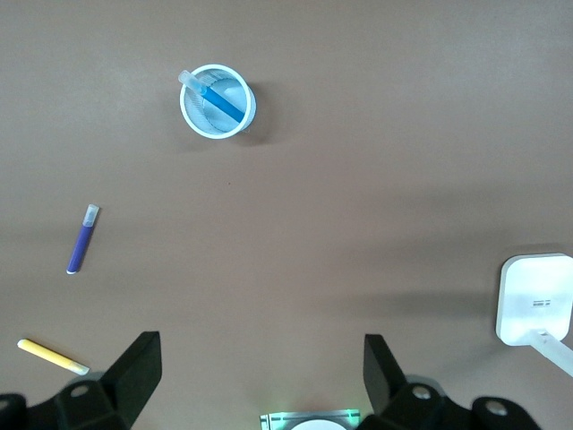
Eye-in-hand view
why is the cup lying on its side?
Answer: it isn't on its side, the cup is standing upright.
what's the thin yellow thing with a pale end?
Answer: it looks like a yellow marker.
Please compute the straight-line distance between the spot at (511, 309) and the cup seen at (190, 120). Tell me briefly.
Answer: About 60.0cm.
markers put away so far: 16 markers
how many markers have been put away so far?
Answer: 16 markers
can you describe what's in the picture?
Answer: a robot gripper is over a plain grey-brown surface with a cup holding a blue marker, two loose markers in purple-blue and yellow, a white rounded-square object with a handle-like strip, and a partly visible greenish clear item at the bottom edge.
